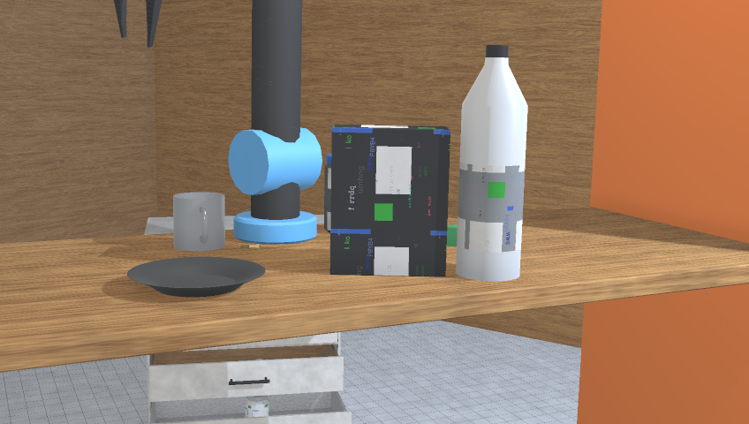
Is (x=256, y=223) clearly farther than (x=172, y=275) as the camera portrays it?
Yes

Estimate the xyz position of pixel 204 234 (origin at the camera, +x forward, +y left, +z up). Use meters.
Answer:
(1.294, 0.249, -0.033)

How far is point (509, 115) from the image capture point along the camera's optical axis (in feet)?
3.758

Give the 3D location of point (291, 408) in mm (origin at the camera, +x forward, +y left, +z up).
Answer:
(3001, 284, -669)

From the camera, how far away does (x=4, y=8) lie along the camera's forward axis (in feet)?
13.568

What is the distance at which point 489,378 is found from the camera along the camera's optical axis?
3.379m

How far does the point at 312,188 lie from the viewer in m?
4.452

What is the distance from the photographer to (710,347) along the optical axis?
1.569 meters

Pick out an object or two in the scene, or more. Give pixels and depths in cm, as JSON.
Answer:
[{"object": "box", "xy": [389, 200], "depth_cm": 118.0}, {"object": "mug", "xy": [199, 221], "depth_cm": 132.2}]

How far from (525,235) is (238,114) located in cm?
334.4

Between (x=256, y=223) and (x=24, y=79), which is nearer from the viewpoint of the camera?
(x=256, y=223)

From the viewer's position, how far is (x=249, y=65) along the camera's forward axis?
457.4 centimetres

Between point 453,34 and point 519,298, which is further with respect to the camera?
point 453,34

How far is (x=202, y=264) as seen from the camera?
1.184 metres

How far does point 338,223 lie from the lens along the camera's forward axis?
3.889ft

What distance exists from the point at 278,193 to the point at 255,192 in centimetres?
3.8

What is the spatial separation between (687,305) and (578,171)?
83.18 inches

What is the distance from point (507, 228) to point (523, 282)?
76mm
